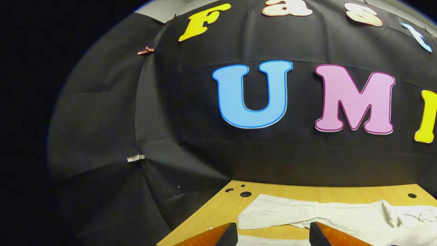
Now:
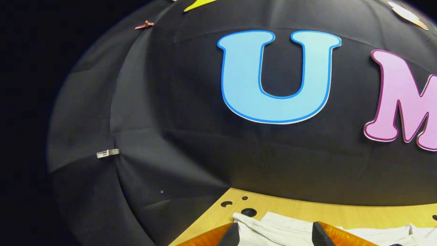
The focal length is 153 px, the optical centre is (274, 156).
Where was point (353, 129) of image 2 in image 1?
[308, 125]
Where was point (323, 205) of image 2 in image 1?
[303, 187]
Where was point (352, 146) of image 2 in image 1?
[310, 138]
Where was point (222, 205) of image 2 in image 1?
[226, 191]
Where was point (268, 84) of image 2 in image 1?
[248, 103]
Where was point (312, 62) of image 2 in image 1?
[273, 84]
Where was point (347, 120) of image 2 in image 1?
[303, 120]
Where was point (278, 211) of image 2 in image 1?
[268, 193]
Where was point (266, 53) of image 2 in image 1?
[245, 82]
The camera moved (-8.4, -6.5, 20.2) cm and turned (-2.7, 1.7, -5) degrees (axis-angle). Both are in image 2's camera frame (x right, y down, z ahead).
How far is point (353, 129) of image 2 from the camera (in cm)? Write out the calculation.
Same point in image 1: (308, 125)
Lens distortion: too large to triangulate
Depth ≈ 37.0 cm
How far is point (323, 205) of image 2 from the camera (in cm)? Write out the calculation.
Same point in image 1: (303, 187)
Lens distortion: too large to triangulate
Depth ≈ 54.0 cm
